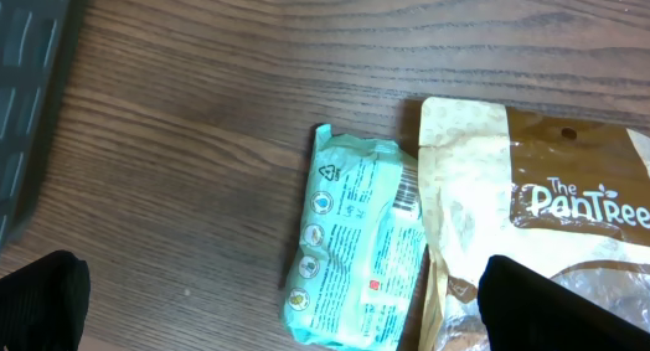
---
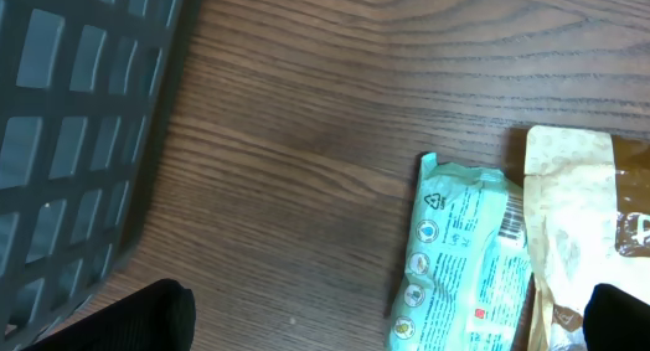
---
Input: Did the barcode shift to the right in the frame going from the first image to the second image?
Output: Yes
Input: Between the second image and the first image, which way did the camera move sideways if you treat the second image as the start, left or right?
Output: Right
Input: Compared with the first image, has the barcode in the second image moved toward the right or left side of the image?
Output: Right
